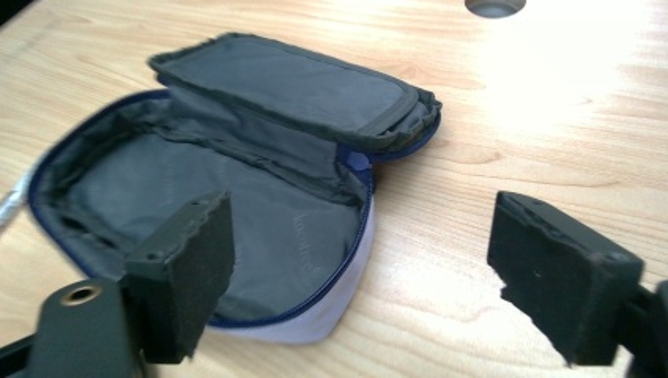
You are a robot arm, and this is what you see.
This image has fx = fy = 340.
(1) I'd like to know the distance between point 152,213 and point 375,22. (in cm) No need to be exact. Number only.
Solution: 25
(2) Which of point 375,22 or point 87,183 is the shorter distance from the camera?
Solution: point 87,183
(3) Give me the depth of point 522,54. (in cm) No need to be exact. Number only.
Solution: 26
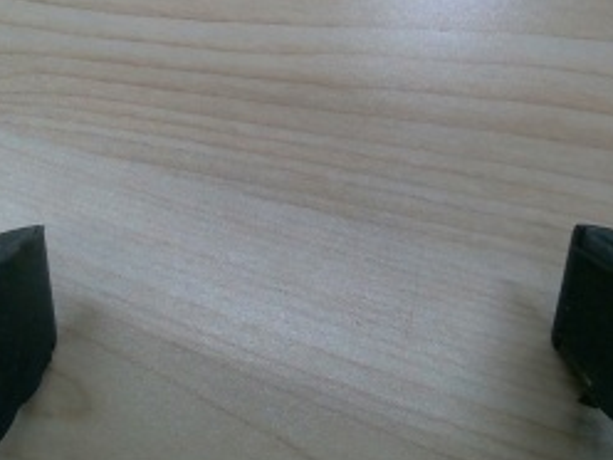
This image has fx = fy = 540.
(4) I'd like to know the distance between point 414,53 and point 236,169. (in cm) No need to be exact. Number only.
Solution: 5
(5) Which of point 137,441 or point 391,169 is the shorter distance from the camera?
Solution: point 137,441
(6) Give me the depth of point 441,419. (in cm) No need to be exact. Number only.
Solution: 10
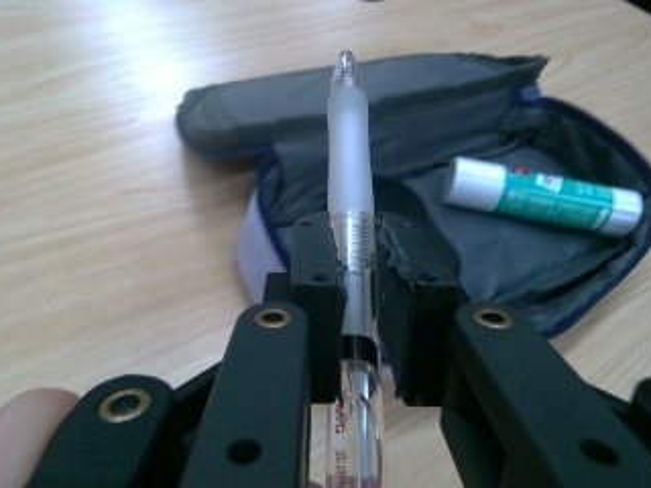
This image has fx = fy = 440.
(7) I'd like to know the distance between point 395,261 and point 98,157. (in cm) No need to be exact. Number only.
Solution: 22
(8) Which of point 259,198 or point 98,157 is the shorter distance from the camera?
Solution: point 259,198
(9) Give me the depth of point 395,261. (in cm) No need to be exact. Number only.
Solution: 9
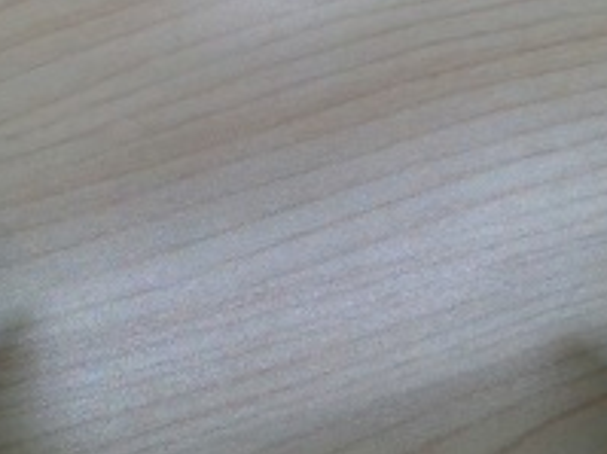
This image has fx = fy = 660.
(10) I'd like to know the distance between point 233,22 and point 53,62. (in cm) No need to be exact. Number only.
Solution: 3
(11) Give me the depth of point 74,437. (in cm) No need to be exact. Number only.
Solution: 9
